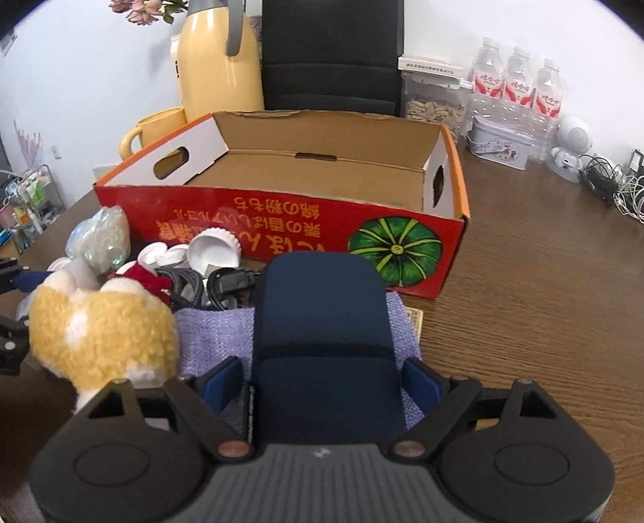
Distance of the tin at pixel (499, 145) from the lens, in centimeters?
39.0 cm

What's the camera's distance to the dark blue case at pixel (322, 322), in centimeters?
14.5 cm

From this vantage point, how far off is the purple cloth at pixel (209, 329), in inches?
6.4 in

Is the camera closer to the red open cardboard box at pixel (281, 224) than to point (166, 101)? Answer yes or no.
Yes

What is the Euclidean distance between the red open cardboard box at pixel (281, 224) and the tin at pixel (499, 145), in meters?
0.424 m

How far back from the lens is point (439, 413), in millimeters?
70 mm

